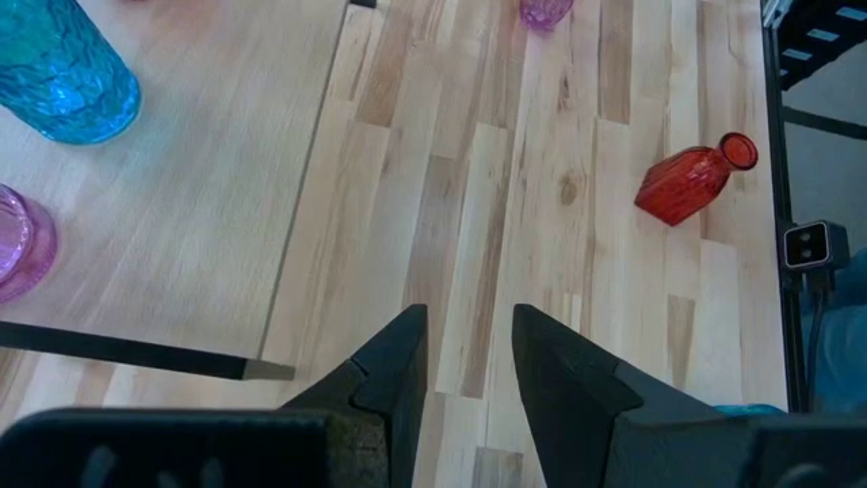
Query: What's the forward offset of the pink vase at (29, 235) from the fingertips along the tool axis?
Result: 116 mm
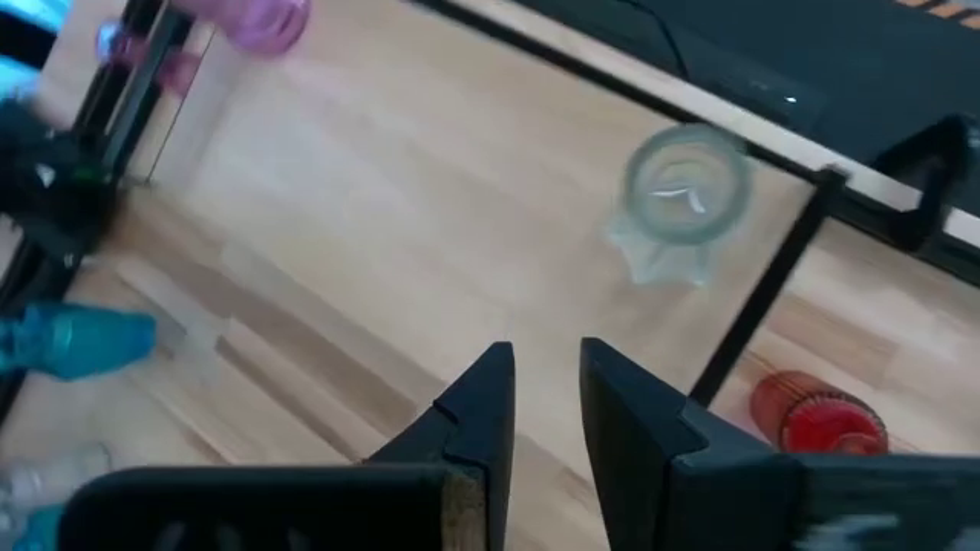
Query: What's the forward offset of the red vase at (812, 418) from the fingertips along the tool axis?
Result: 151 mm
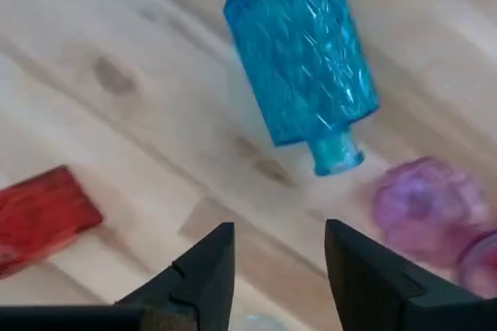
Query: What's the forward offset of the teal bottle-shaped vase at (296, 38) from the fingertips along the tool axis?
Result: 79 mm
